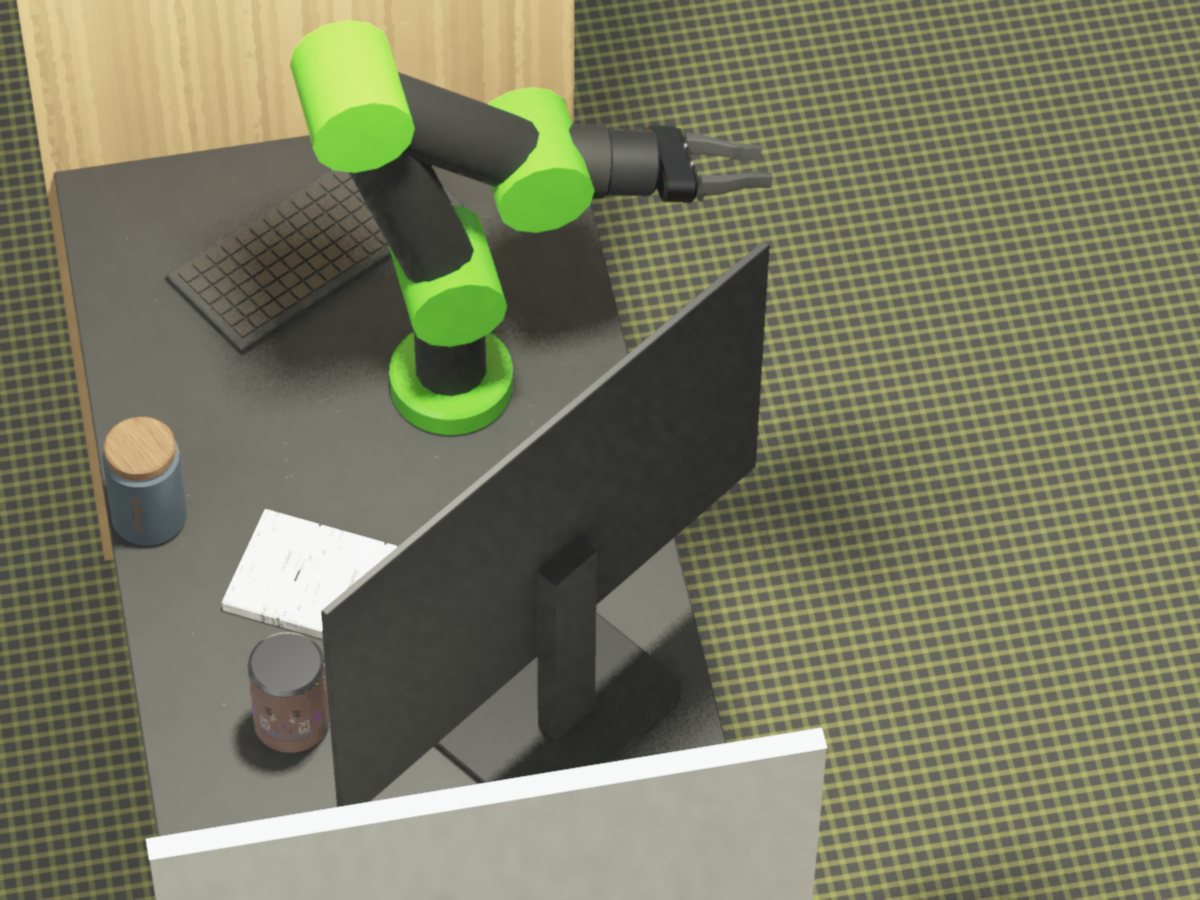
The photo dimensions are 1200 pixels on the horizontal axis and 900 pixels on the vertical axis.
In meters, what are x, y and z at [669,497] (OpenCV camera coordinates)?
(0.067, 0.046, 4.047)

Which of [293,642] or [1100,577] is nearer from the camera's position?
[293,642]

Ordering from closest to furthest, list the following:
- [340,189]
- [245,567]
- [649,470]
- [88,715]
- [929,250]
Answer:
1. [649,470]
2. [245,567]
3. [340,189]
4. [88,715]
5. [929,250]

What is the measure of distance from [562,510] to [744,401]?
0.863ft

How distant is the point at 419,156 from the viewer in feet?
13.231

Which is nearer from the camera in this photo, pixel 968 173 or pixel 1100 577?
pixel 1100 577

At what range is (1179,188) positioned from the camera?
5.501 meters

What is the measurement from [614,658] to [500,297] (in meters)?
0.376

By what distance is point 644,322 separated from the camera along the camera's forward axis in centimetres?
536.6

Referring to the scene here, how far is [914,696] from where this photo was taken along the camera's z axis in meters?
5.039

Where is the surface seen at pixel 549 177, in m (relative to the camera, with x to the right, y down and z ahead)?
(-0.049, -0.265, 4.109)

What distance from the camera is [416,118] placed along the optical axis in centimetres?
398.9

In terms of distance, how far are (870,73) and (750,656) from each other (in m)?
0.942

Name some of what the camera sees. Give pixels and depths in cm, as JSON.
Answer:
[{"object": "can", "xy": [288, 692], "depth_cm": 403.2}]

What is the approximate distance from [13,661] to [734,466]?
1.277 meters

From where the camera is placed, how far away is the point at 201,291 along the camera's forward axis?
14.547 feet

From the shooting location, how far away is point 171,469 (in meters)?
4.184

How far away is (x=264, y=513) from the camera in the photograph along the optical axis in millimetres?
4269
